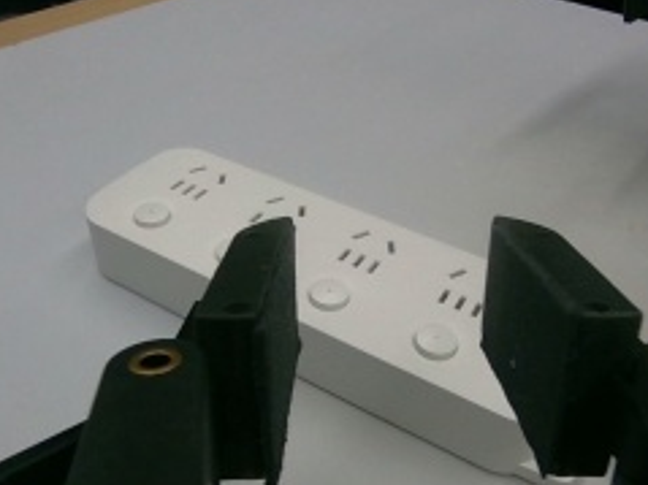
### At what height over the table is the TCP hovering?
About 10.9 centimeters.

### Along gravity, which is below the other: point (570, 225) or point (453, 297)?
Point (570, 225).

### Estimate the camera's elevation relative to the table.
About 18.1 centimeters.

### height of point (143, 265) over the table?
About 2.0 centimeters.

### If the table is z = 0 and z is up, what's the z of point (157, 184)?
About 3.0 centimeters.

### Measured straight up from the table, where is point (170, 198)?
About 3.0 centimeters.

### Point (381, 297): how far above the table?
About 3.0 centimeters.

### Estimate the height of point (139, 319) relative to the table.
About 0.0 centimeters.

